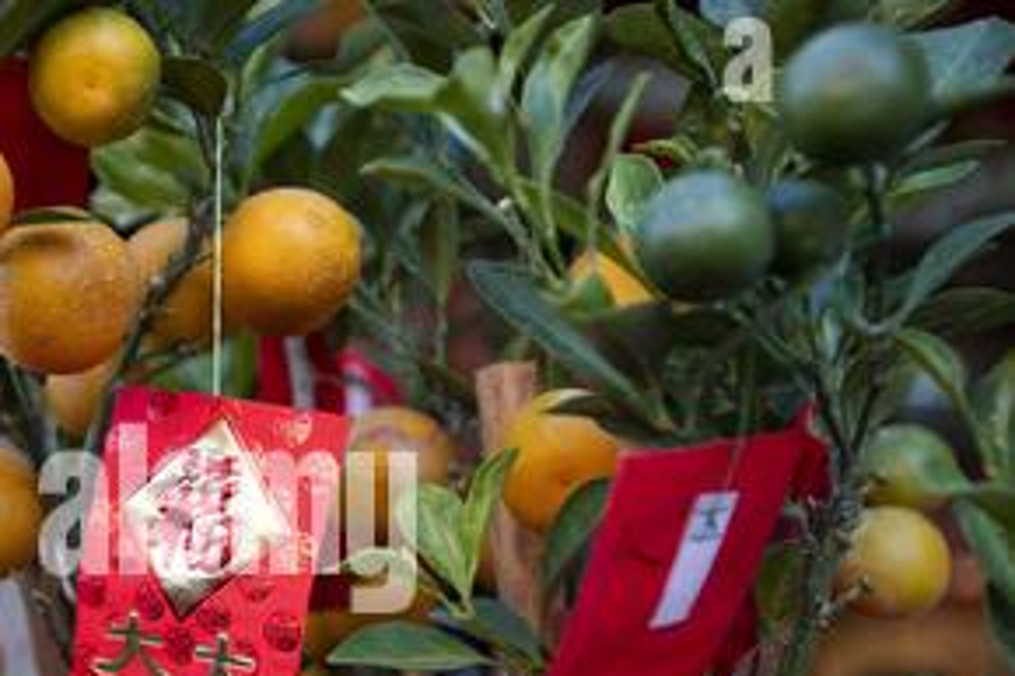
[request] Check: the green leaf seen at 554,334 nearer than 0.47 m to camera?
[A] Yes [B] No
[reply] B
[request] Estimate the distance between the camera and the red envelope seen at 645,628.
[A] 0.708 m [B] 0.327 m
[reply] A
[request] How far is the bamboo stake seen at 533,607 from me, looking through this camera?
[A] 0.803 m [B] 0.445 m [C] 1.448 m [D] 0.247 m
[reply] A
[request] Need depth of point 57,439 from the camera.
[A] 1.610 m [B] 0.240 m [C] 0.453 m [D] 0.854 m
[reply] D
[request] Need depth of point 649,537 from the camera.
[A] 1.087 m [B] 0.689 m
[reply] B
